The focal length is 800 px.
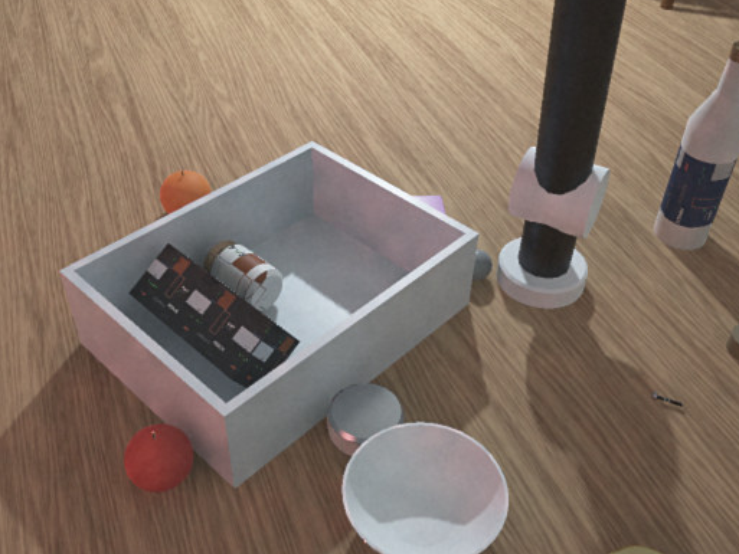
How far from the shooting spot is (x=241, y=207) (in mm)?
1081

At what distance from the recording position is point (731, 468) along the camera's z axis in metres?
0.88

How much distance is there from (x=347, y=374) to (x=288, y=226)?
0.34 metres

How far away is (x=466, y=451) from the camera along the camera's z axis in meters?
0.84

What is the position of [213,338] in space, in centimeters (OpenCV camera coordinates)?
(-17.7, 7.0, 91.0)

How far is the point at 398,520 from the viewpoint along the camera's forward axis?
0.82 metres

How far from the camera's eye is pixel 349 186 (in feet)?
3.65

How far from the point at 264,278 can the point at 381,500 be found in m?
0.32

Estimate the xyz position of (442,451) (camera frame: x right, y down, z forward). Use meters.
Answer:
(0.078, 0.185, 0.855)

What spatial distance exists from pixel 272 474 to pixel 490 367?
0.30 meters

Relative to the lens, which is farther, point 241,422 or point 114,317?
point 114,317

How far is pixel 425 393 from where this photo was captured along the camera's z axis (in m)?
0.95

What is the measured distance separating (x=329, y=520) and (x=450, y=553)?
12.7cm

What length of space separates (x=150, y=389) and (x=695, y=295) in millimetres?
724

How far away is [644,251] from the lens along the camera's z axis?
1.16 m

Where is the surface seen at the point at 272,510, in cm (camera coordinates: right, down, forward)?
(-10.0, 24.1, 83.1)

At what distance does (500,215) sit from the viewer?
122.0cm

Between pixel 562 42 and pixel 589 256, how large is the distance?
41.8cm

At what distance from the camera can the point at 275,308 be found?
1049 millimetres
